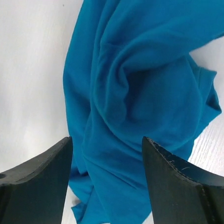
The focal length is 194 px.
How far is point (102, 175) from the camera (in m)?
0.182
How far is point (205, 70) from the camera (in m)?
0.196
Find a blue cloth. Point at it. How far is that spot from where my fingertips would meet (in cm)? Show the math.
Where the fingertips would meet: at (106, 141), depth ≈ 14.9 cm
Blue cloth: at (145, 94), depth ≈ 16.2 cm
Forward = object depth - fingertip depth = 16.2 - 14.9 = 1.3 cm
Right of the fingertips ≈ 3.3 cm
Down from the fingertips ≈ -3.8 cm
Distance = sqrt(forward^2 + right^2 + down^2) = sqrt(1.3^2 + 3.3^2 + (-3.8)^2) = 5.2 cm
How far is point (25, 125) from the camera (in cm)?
26.2
